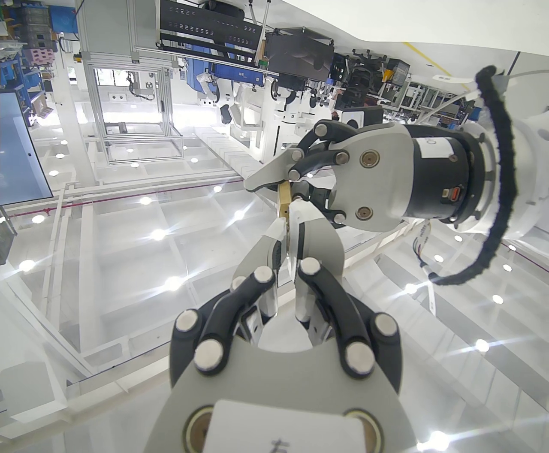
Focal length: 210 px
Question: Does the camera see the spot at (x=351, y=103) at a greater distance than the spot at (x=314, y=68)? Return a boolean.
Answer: true

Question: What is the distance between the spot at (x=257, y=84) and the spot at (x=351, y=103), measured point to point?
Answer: 2.57 m

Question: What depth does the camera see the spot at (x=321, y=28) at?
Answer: 2.87 m

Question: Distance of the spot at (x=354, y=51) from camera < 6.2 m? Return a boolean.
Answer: true

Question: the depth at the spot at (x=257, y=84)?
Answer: 2.46 m

